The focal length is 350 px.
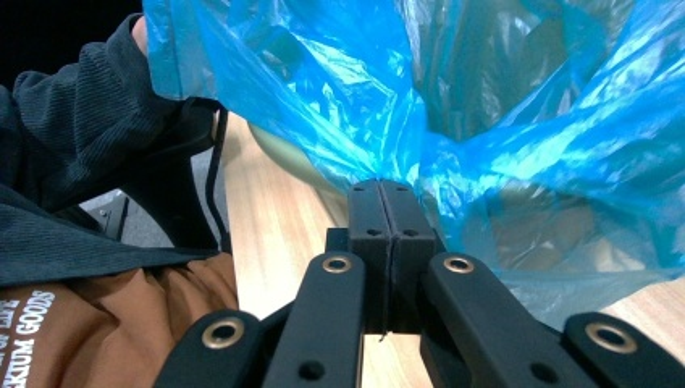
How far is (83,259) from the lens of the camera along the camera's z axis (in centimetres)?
33.3

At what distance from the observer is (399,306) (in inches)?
3.24

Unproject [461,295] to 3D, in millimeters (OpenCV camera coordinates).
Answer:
(21, 18, 63)

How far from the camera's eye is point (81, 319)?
11.84 inches

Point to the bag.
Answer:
[519,105]

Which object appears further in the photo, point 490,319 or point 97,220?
point 97,220

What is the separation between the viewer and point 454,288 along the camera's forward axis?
6.4 centimetres

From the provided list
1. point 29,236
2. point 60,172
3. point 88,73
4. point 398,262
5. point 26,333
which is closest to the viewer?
point 398,262

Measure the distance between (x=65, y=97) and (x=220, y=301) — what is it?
0.892ft

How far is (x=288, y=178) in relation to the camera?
42.4 centimetres

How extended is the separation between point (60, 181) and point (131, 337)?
0.219 meters

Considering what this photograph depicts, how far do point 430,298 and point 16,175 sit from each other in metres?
0.471

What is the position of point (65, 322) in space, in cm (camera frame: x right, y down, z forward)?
(-22.9, 10.7, 28.9)

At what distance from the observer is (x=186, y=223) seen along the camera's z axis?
54.5 cm

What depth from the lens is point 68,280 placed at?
0.332m

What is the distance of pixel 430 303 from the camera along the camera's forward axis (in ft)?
0.241

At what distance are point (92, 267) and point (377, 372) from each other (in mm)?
285

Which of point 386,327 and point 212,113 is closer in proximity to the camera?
point 386,327
